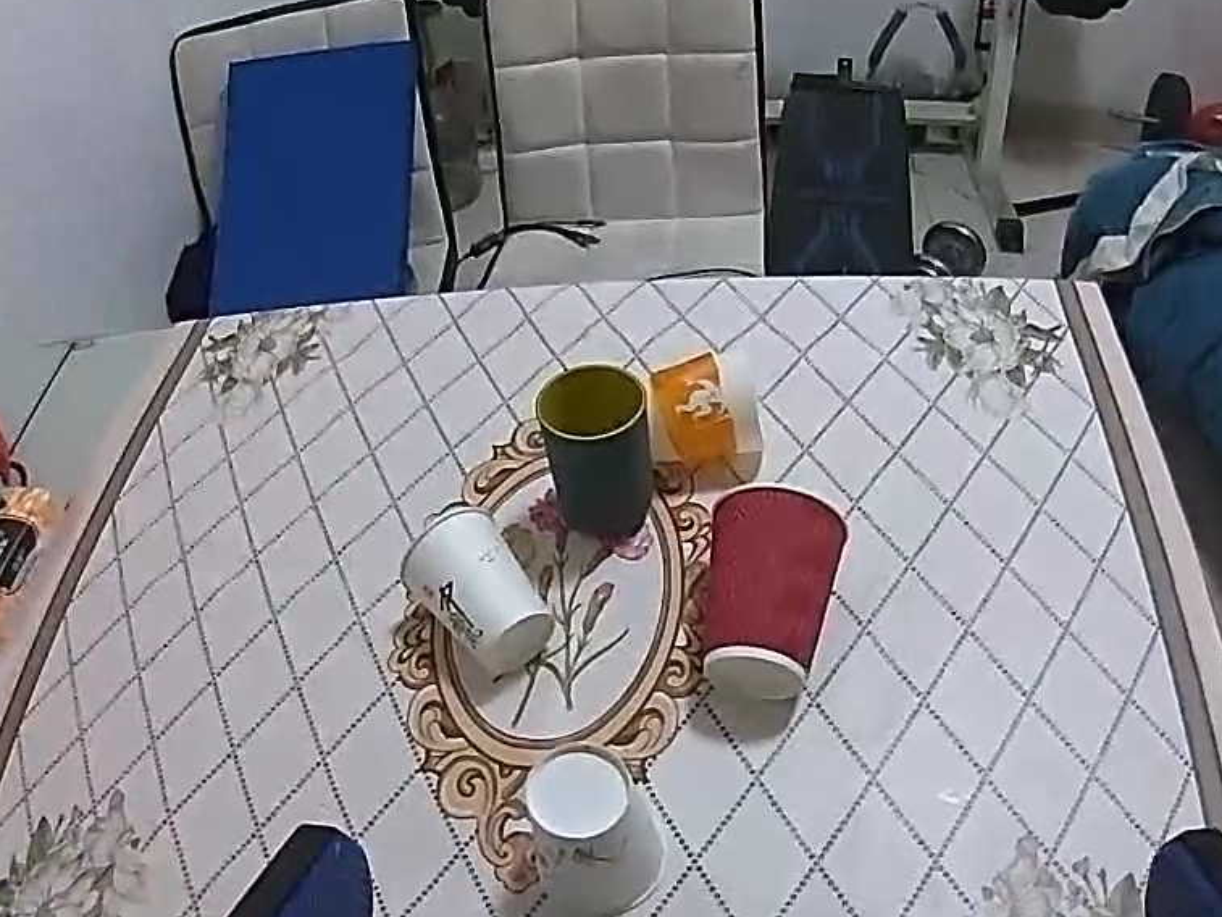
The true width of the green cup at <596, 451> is 66 millimeters.
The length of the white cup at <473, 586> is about 110 millimeters.
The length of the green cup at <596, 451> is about 123 millimeters.
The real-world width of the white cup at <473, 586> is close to 64 millimeters.
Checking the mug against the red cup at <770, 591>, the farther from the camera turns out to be the red cup.
